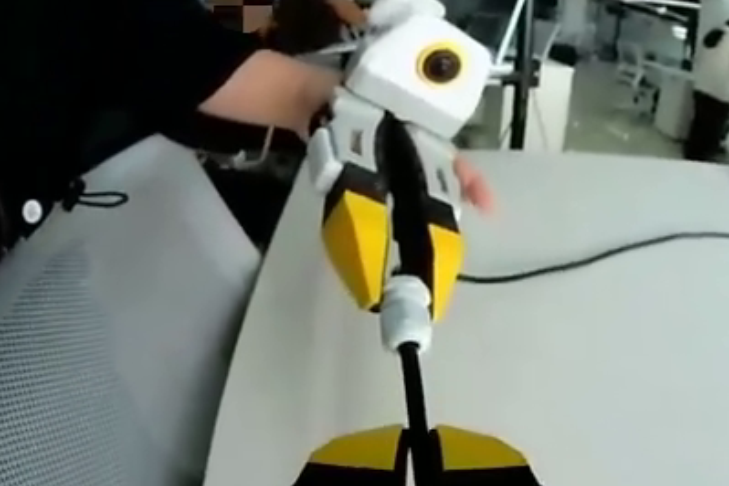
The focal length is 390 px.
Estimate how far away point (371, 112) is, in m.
0.214
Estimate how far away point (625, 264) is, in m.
0.384
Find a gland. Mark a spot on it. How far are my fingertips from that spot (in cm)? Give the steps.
Where the fingertips would meet: pixel (414, 418), depth: about 12.5 cm
Gland: pixel (404, 320), depth: about 14.1 cm
Ahead = object depth - fingertip depth = 14.1 - 12.5 = 1.6 cm
Right of the fingertips: about -0.3 cm
Down from the fingertips: about -3.2 cm
Straight-line distance = sqrt(ahead^2 + right^2 + down^2) = sqrt(1.6^2 + (-0.3)^2 + (-3.2)^2) = 3.6 cm
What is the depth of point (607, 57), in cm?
425.2
